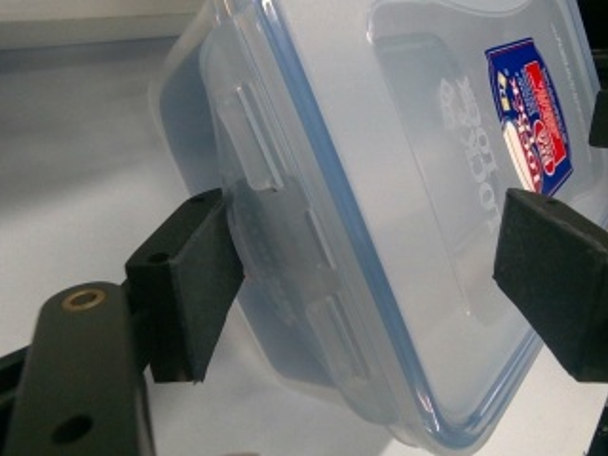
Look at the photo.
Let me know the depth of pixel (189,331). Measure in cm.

7.8 cm

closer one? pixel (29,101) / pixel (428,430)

pixel (428,430)

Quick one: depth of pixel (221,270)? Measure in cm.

9.5 cm

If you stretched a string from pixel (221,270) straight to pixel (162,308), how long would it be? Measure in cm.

2.0 cm

